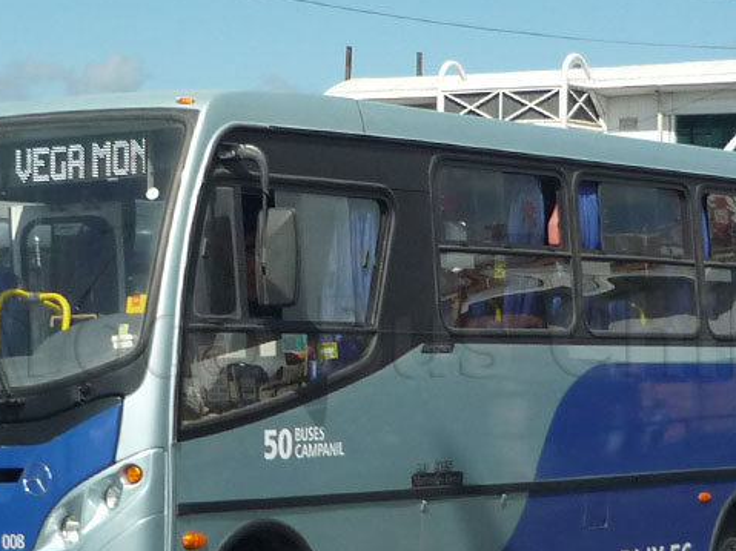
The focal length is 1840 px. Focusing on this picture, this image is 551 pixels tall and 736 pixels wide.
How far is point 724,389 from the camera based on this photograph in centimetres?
1204

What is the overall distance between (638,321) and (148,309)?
411 centimetres

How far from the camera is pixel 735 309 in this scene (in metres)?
12.2

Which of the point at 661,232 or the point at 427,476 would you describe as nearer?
the point at 427,476

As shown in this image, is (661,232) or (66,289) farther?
(661,232)

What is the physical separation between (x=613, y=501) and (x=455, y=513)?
61.7 inches

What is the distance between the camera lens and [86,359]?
27.0 ft

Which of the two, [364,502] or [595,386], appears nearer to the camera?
[364,502]

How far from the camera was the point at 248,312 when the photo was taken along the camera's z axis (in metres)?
8.71

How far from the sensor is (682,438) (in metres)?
11.7

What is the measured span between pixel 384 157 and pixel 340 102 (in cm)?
39

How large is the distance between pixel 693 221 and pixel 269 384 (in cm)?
416

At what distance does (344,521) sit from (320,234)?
4.76 ft

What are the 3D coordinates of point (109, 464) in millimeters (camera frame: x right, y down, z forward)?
(-1142, 836, 8107)

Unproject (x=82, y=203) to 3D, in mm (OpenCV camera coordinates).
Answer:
(-1330, -336, 8560)

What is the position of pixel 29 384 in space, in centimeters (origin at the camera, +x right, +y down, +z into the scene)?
(-152, 49, 825)

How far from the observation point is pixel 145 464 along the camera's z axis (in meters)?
8.12

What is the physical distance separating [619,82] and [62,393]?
4794 centimetres

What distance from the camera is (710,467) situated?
1193 cm

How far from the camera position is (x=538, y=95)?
5414 centimetres

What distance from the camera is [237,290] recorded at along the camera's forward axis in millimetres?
8674
